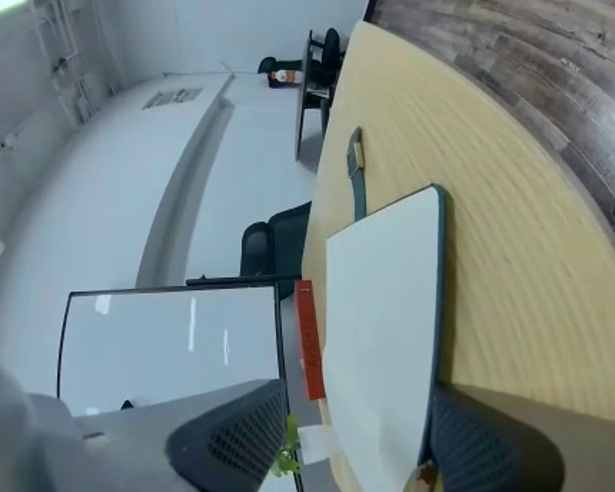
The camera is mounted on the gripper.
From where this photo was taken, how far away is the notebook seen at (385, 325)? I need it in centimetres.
12.2 centimeters

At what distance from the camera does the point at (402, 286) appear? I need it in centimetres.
10.5 centimeters

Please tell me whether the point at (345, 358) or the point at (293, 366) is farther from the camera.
The point at (293, 366)

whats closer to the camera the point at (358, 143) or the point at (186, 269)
The point at (358, 143)

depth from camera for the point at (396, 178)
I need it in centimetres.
12.5 centimeters

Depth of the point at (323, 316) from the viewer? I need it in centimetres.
36.5 centimeters

